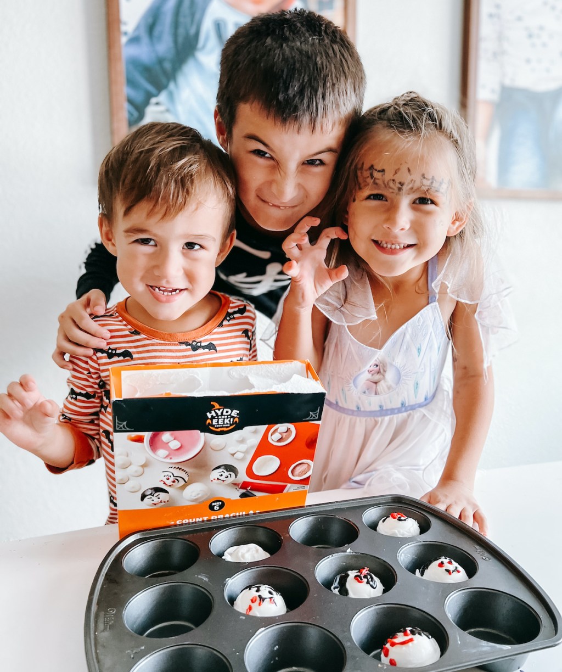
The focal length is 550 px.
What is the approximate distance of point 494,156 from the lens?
61.2 inches

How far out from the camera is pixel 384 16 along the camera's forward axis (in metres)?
1.38

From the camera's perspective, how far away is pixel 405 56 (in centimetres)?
142

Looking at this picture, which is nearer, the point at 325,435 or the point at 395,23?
the point at 325,435

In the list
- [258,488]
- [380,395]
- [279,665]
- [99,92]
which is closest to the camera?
[279,665]

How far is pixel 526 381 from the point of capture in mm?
1798

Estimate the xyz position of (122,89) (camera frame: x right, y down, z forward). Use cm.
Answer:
(-34, -53, 119)

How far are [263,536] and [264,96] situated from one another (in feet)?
1.91

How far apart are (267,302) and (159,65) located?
571 mm

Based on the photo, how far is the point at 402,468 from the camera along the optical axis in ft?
3.12

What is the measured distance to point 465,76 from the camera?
1467 millimetres

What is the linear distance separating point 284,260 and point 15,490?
883 millimetres

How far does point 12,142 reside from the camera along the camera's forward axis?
1165mm

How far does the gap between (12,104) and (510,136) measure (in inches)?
50.3

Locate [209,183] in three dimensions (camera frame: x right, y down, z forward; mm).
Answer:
(-99, -212, 771)

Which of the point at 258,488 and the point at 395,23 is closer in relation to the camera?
the point at 258,488

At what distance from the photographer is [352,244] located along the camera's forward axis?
86 cm

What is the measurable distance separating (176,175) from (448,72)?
105cm

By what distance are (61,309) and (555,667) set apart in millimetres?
1140

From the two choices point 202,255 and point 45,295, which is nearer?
point 202,255

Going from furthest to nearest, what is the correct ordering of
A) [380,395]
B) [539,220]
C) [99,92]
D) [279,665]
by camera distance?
[539,220]
[99,92]
[380,395]
[279,665]

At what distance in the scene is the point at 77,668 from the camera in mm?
509

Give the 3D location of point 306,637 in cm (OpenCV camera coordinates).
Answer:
(2, 29, 54)
